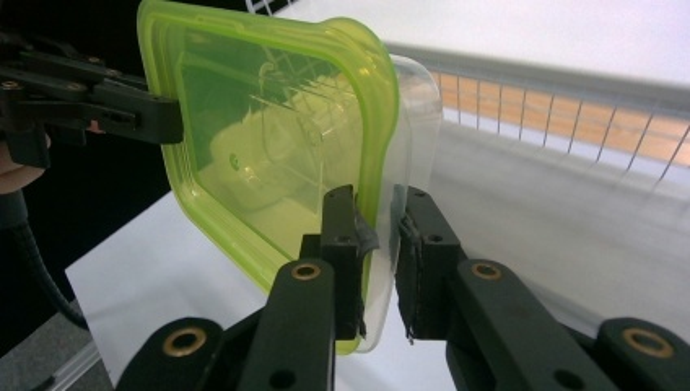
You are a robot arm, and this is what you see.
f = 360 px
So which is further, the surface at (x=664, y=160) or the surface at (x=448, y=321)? The surface at (x=664, y=160)
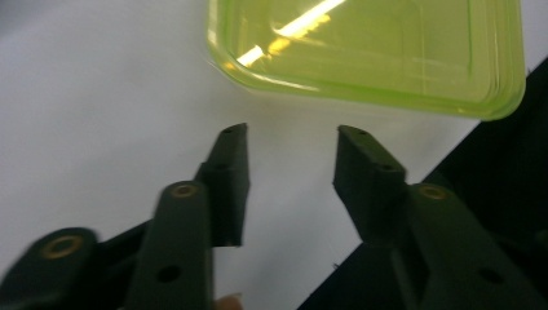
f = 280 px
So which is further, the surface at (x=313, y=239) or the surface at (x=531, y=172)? The surface at (x=531, y=172)
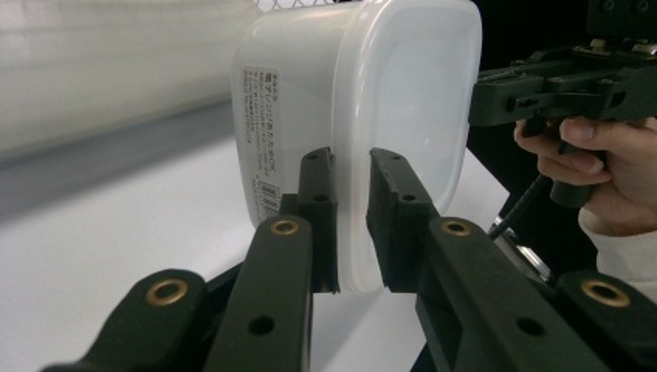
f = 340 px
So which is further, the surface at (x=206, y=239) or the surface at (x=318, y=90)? The surface at (x=206, y=239)
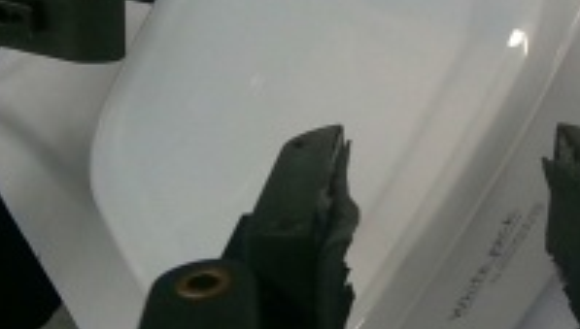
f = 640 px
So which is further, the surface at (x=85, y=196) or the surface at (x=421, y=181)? The surface at (x=85, y=196)
